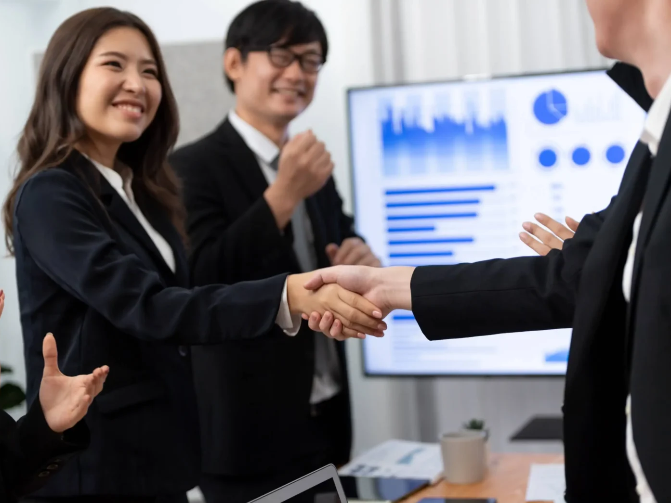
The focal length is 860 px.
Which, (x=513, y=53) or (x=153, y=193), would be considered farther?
(x=513, y=53)

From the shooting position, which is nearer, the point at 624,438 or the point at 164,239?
the point at 624,438

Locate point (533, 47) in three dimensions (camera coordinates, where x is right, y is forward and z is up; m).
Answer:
(0.73, 3.17, 0.75)

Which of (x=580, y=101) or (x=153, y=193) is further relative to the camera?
(x=580, y=101)

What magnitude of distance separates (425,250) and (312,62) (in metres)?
0.86

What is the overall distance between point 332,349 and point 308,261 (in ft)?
0.82

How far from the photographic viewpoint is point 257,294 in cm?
161

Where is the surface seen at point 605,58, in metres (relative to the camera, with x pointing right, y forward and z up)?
(0.96, 3.09, 0.69)

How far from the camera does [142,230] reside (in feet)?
5.67

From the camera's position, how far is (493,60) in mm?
3197

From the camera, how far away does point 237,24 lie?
2.41 m

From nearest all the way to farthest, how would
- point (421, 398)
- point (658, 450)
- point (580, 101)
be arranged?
point (658, 450), point (580, 101), point (421, 398)

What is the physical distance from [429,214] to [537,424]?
79cm

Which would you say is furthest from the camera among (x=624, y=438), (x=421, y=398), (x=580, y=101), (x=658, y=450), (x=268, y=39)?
(x=421, y=398)

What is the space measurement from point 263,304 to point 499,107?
5.16ft

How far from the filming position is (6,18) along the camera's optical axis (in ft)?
11.6

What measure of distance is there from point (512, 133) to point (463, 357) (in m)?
0.78

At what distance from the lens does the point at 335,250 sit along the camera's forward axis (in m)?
2.32

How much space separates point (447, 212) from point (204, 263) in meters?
1.09

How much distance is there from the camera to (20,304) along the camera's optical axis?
1613mm

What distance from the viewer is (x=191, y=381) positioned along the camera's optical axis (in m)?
1.69

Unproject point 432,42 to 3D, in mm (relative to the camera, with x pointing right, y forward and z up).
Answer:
(367, 3255, 787)

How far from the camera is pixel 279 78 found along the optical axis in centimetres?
237
